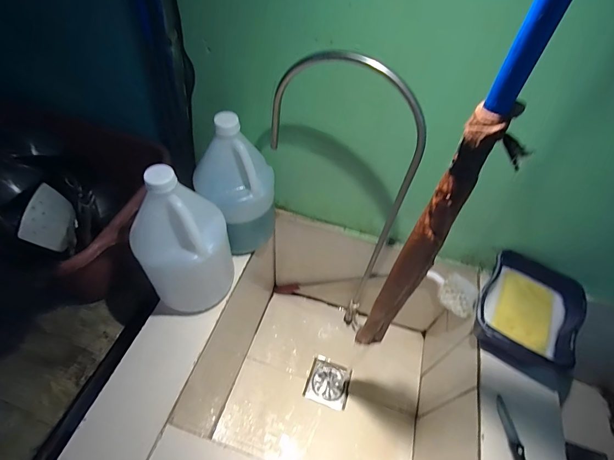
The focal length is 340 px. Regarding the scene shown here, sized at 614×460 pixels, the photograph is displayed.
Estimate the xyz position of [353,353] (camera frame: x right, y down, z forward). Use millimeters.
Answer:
(138, 361, 1000)

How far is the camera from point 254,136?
69.0 cm

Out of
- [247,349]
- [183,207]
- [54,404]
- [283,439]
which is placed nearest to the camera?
[183,207]

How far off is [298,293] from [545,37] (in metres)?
0.944

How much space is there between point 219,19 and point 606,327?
1.125 metres

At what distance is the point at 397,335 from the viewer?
1028 millimetres

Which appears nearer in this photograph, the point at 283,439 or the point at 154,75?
the point at 154,75

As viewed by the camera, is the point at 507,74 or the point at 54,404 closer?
the point at 507,74

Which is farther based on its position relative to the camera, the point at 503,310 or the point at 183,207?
the point at 503,310

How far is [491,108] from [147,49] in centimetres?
61.0

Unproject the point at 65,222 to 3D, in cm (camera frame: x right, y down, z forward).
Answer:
(-36.0, -1.2, 50.8)

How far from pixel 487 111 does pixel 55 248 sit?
1.830ft

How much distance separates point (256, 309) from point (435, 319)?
51.8 cm

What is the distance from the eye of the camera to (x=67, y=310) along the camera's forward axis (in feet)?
2.378

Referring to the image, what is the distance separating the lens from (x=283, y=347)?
101.3 cm

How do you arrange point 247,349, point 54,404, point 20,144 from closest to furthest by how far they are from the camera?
point 54,404, point 20,144, point 247,349

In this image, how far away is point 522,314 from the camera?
64.2cm

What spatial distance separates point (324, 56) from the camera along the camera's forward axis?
0.445 m

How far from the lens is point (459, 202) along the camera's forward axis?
349mm

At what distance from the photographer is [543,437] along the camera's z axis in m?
0.567

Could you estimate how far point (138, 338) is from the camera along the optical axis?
2.053ft

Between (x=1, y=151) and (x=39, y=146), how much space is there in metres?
0.081

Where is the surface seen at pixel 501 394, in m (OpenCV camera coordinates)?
(0.342, 0.291, 0.601)
